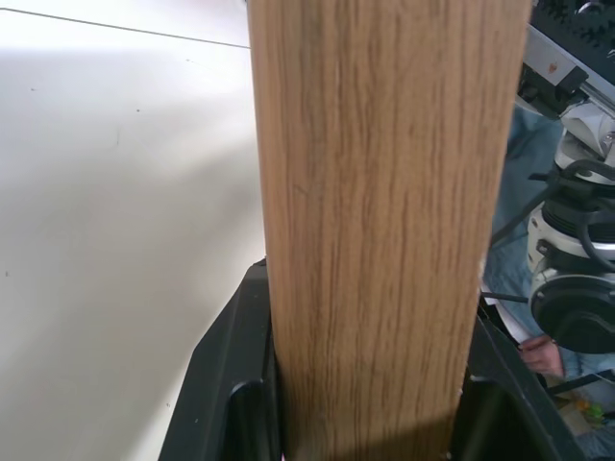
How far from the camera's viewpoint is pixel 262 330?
0.066m

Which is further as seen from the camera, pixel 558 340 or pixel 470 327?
pixel 558 340

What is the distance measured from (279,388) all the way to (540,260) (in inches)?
10.98

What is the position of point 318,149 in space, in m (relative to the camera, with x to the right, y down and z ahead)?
(0.002, -0.012, 0.054)

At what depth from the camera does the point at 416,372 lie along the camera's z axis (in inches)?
2.38

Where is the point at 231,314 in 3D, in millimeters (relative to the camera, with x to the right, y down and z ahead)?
(-14, 16, 71)

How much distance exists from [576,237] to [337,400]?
264 millimetres

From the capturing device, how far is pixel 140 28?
36.7cm

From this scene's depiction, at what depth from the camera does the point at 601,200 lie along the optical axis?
239mm

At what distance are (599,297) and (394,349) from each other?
10.80 inches

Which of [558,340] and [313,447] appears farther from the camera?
[558,340]

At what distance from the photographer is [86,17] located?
313 mm

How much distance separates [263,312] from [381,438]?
0.029 metres

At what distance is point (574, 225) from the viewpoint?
9.94 inches

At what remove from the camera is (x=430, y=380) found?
0.200ft

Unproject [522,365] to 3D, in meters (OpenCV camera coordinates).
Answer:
(0.036, 0.022, 0.062)

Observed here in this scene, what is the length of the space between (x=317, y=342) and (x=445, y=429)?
0.027 meters

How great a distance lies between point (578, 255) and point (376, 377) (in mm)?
267

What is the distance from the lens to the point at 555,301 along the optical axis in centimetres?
27.1

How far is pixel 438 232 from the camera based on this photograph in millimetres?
57

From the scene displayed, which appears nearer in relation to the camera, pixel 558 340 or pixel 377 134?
pixel 377 134
